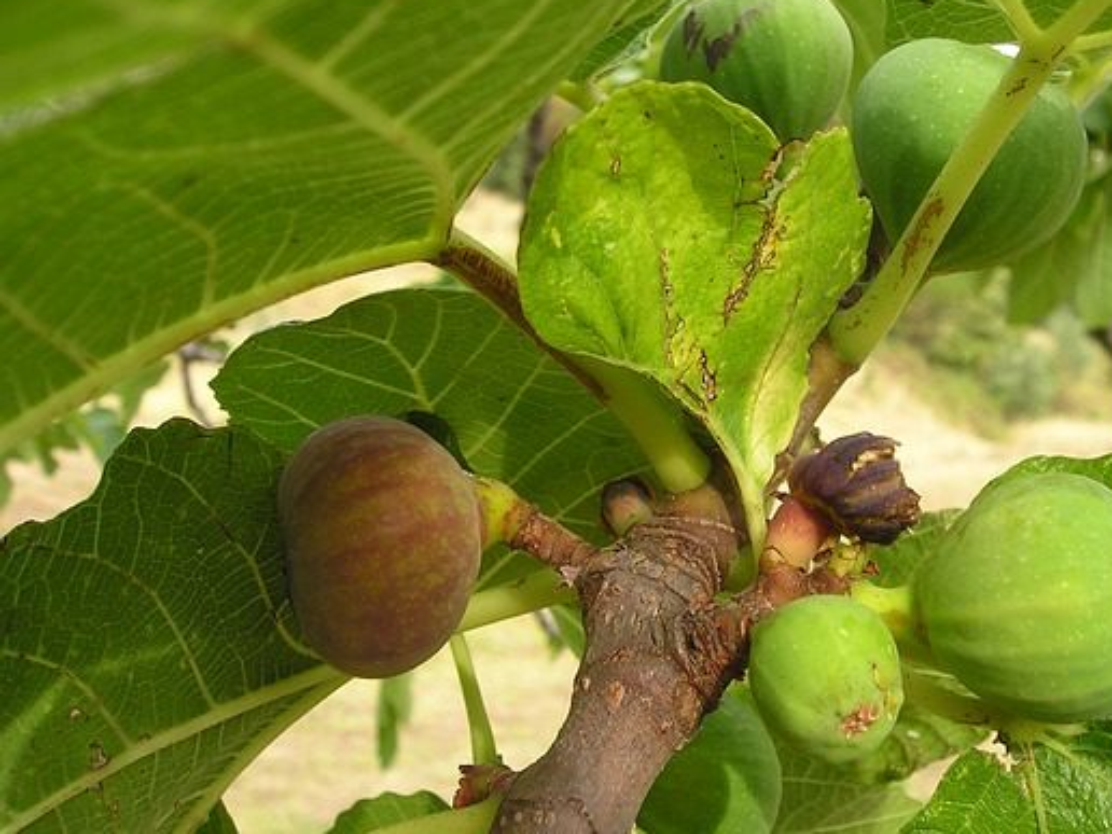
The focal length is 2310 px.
> I want the one farther from the camera, the large green leaf at (695, 259) or the lobed leaf at (445, 384). Format: JSON
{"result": "lobed leaf"}
> From this vantage point, how far off is the unripe fig at (378, 544) in millimeters? Roughly is fine. Format: JSON
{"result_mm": 403}
> Width of the large green leaf at (695, 259) greater than 40 mm? Format: JSON
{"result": true}
> How far should the jaws open to grab the unripe fig at (378, 544) in millimeters? Roughly is fine. Format: JSON
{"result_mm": 34}
